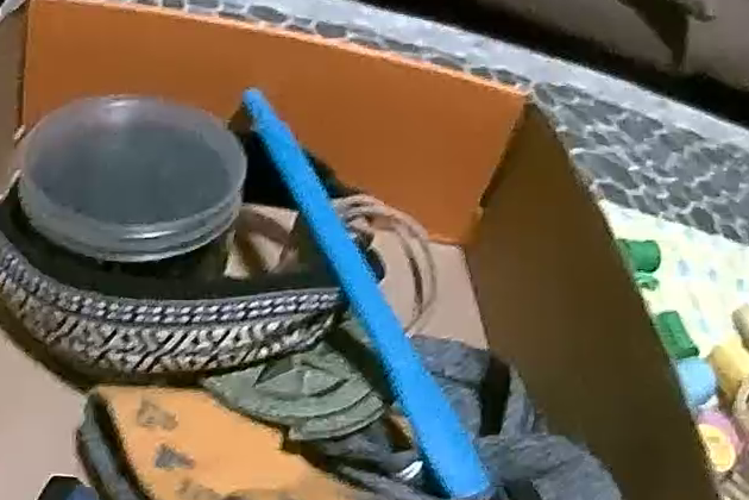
<question>From which side should air be blown at the lidded jar to move it away from the photo's middle, left or right?</question>
<answer>Right</answer>
<question>If the image were rotated a full 360 degrees, which side would the lidded jar be on, left or right?</question>
<answer>Left</answer>
